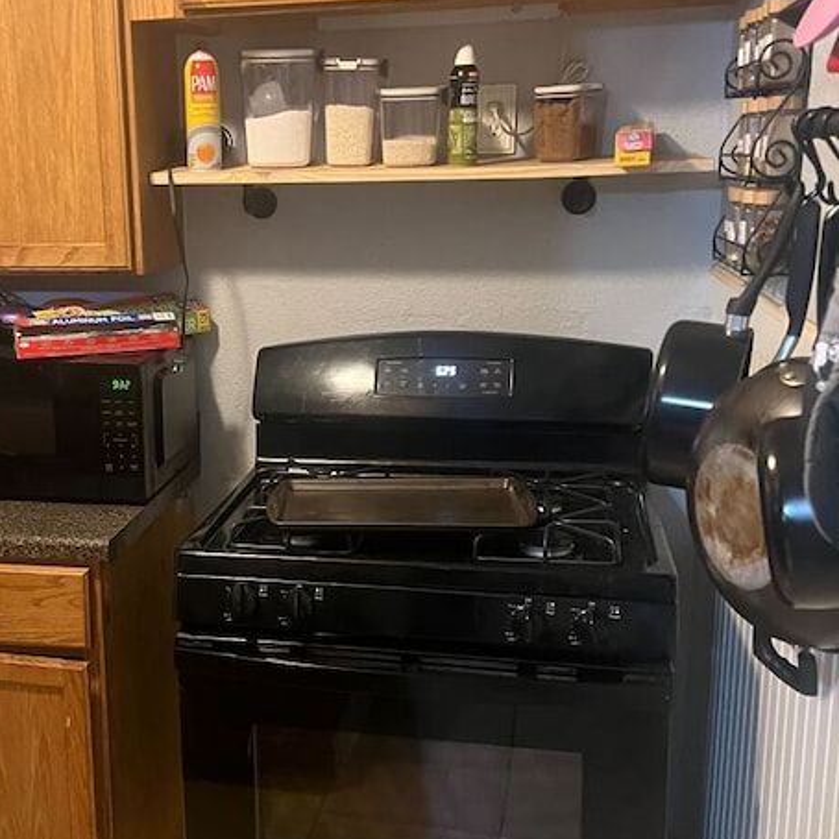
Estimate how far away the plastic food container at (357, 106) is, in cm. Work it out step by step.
Endpoints: (353, 58), (353, 167)
Actual size: about 19.2 cm
Size in the image = 167 - 58 = 109 px
Focal length: about 1180 px
Depth = focal length * actual size / size in the image = 1180 * 19.2 / 109 = 207.9 cm
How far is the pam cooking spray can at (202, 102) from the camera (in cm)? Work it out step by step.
Endpoints: (198, 48), (205, 171)
Actual size: about 22.0 cm
Size in the image = sqrt((205 - 198)^2 + (171 - 48)^2) = 123 px
Depth = focal length * actual size / size in the image = 1180 * 22.0 / 123 = 211.1 cm
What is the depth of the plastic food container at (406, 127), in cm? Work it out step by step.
Endpoints: (410, 87), (410, 168)
Actual size: about 14.0 cm
Size in the image = 168 - 87 = 81 px
Depth = focal length * actual size / size in the image = 1180 * 14.0 / 81 = 204.0 cm
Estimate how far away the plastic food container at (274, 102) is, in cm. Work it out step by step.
Endpoints: (277, 49), (277, 170)
Actual size: about 21.4 cm
Size in the image = 170 - 49 = 121 px
Depth = focal length * actual size / size in the image = 1180 * 21.4 / 121 = 208.7 cm
